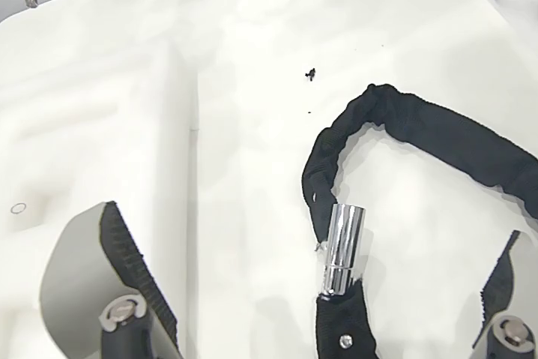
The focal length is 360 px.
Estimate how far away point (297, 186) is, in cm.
26.3
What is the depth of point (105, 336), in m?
0.080
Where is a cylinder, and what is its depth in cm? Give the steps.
Location: (345, 227)
Edge pixels: (336, 295), (348, 205)
Size in the image = √((348 - 336)² + (295 - 205)²) = 91 px
Physical size ≈ 4.8 cm
Depth = focal length × physical size / size in the image = 360 × 4.8 / 91 = 19.0 cm
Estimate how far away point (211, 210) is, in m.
0.265
